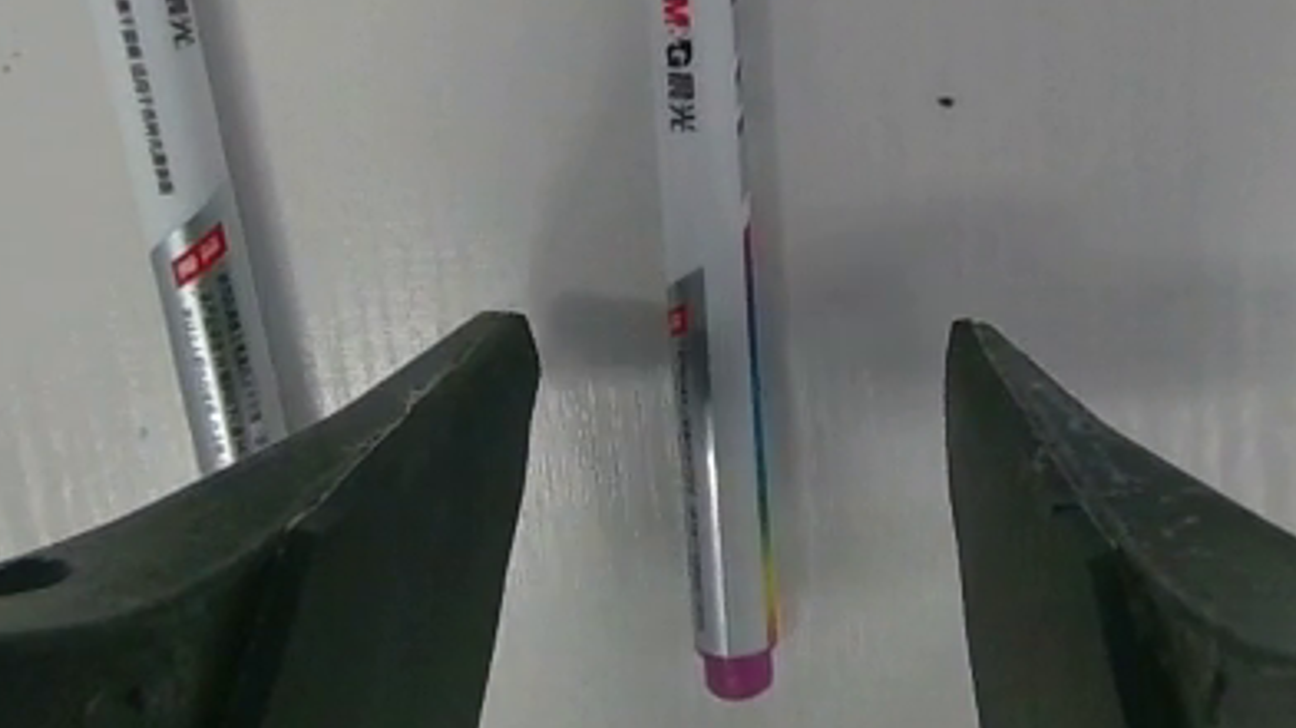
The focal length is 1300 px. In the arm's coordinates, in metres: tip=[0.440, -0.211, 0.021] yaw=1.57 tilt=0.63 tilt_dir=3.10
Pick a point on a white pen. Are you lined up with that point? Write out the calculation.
White pen: at (709, 263)
Where the gripper would land, going straight down: (799, 324)
Error right in the picture: about -0.010 m
Error up in the picture: about 0.009 m
Picture right, in the arm's axes = (cos(yaw), sin(yaw)) = (cos(1.57), sin(1.57)) = (0.001, 1.000)
Picture up, in the arm's axes = (-sin(yaw), cos(yaw)) = (-1.000, 0.001)
Move = error right * picture right + error up * picture up = -0.010 * (0.001, 1.000) + 0.009 * (-1.000, 0.001) = (-0.009, -0.010) m
Target = tip + move = (0.440, -0.211) + (-0.009, -0.010) = (0.431, -0.221) m
Distance to move = sqrt((-0.009)^2 + (-0.010)^2) = 0.013 m
Lined up (within 0.02 m)? 0.013 < 0.02, so yes
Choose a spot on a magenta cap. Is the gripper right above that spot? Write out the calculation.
Magenta cap: at (732, 676)
Where the gripper would land, going straight down: (799, 324)
Error right in the picture: about -0.009 m
Error up in the picture: about -0.045 m
Picture right, in the arm's axes = (cos(yaw), sin(yaw)) = (cos(1.57), sin(1.57)) = (0.001, 1.000)
Picture up, in the arm's axes = (-sin(yaw), cos(yaw)) = (-1.000, 0.001)
Move = error right * picture right + error up * picture up = -0.009 * (0.001, 1.000) + (-0.045) * (-1.000, 0.001) = (0.045, -0.009) m
Target = tip + move = (0.440, -0.211) + (0.045, -0.009) = (0.485, -0.220) m
Distance to move = sqrt(0.045^2 + (-0.009)^2) = 0.046 m
Lined up (within 0.02 m)? 0.046 >= 0.02, so no
